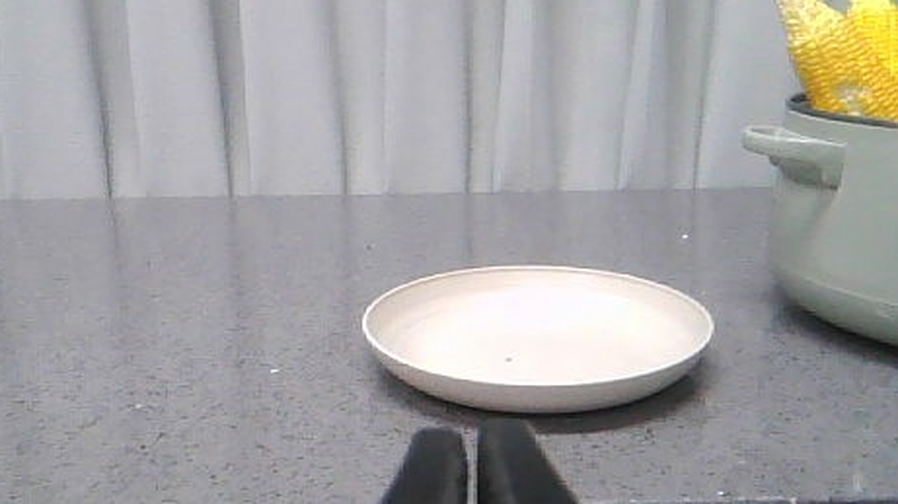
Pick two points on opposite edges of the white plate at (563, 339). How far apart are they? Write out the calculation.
Actual span ≈ 18.8 cm
Opposite edges: (369, 339), (710, 339)
Span in the image = 710 − 369 = 341 px
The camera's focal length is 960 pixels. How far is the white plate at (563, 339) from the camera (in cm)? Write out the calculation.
Distance from the camera = focal length × actual span ÷ span in the image = 960 × 18.8 ÷ 341 = 52.9 cm
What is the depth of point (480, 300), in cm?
61.8
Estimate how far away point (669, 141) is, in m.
1.019
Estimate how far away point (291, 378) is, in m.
0.537
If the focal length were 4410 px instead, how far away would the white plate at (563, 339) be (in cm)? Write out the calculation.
Distance from the camera = focal length × actual span ÷ span in the image = 4410 × 18.8 ÷ 341 = 243.1 cm
